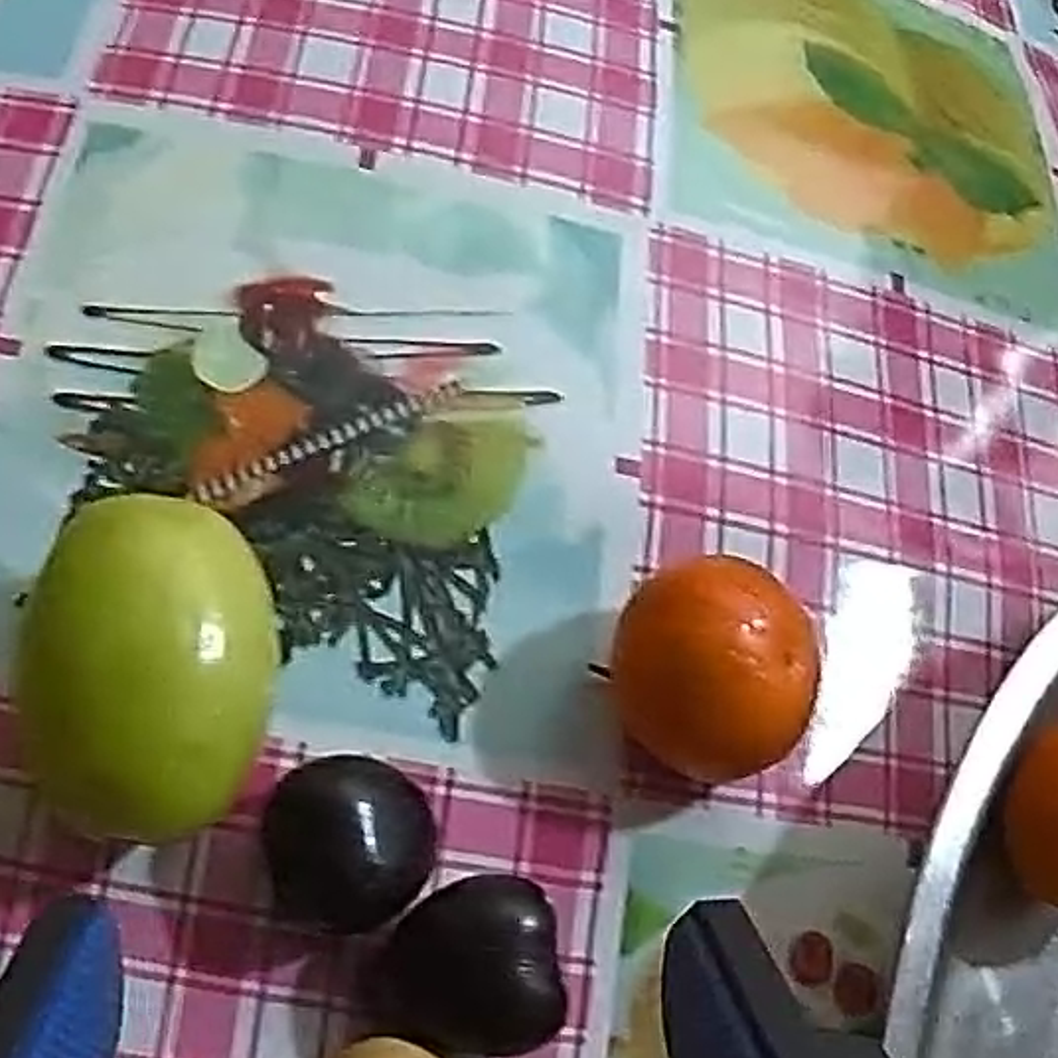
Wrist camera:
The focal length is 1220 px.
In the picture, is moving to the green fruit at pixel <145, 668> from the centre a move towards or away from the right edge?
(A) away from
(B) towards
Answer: (A)
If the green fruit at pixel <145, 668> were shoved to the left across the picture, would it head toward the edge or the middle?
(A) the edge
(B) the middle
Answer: (A)
